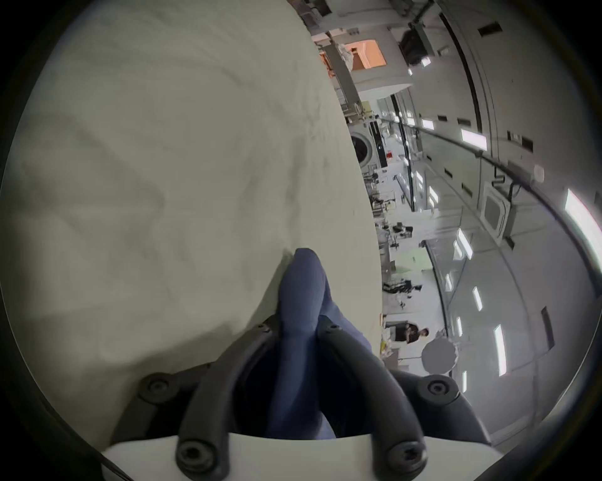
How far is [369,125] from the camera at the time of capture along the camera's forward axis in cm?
159.2

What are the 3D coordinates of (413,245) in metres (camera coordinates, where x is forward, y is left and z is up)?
(6.991, -5.015, -0.205)

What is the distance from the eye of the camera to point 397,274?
5024 millimetres

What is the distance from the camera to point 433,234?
20.912 feet

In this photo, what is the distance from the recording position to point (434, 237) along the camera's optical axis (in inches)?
254.17

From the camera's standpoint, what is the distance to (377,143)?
169.8 cm

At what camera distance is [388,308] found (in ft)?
14.521

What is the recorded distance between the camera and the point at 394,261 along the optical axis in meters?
5.093

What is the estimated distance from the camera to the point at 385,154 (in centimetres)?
178.5

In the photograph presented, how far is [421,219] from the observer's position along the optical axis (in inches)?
248.35

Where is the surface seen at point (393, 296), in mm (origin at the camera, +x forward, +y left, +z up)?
(4394, -2566, -1558)

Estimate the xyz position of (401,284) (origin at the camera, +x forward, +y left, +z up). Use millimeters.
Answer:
(4173, -2665, -1168)
